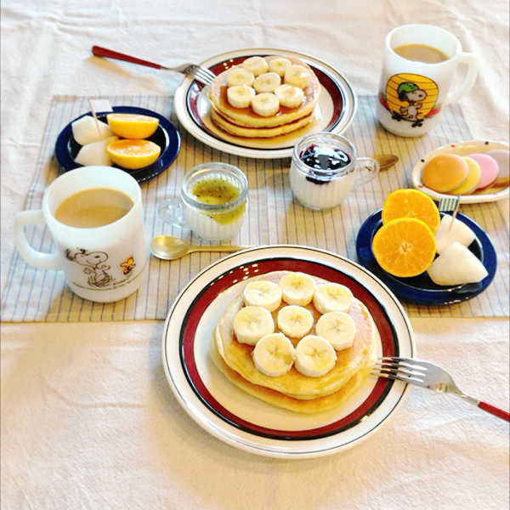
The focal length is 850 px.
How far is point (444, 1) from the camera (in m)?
1.124
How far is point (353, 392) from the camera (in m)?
0.650
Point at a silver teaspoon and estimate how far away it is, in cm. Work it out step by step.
Pixel: (184, 247)
Opposite edges: (150, 246), (249, 246)
Size in the image = 249 - 150 = 99 px
True size ≈ 8.9 cm
Depth = focal length × true size / size in the image = 850 × 8.9 / 99 = 76.4 cm
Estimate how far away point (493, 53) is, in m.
1.043
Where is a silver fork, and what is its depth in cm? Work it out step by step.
Pixel: (184, 68)
Opposite edges: (92, 50), (215, 76)
Size in the image = √((215 - 92)² + (76 - 50)²) = 126 px
True size ≈ 13.6 cm
Depth = focal length × true size / size in the image = 850 × 13.6 / 126 = 91.7 cm
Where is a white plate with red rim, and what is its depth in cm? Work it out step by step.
Pixel: (252, 411)
Opposite edges: (162, 340), (405, 384)
Size in the image = √((405 - 162)² + (384 - 340)²) = 247 px
True size ≈ 19.2 cm
Depth = focal length × true size / size in the image = 850 × 19.2 / 247 = 66.1 cm
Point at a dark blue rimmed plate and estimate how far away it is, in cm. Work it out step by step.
Pixel: (422, 280)
Opposite edges: (358, 257), (492, 277)
Size in the image = √((492 - 358)² + (277 - 257)²) = 135 px
True size ≈ 11.8 cm
Depth = focal length × true size / size in the image = 850 × 11.8 / 135 = 74.3 cm
